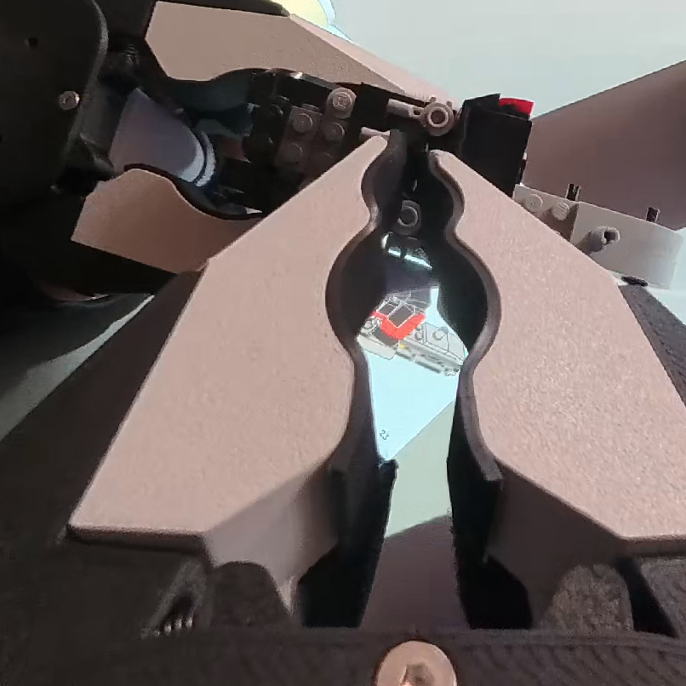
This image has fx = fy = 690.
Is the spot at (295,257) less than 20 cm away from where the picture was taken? Yes.
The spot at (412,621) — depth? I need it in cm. About 25.9 cm.
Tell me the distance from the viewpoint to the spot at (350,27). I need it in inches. About 13.8 in.
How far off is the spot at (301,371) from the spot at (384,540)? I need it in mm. About 197 mm.
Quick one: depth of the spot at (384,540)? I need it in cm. About 26.9 cm.
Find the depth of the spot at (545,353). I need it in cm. About 8.4 cm.
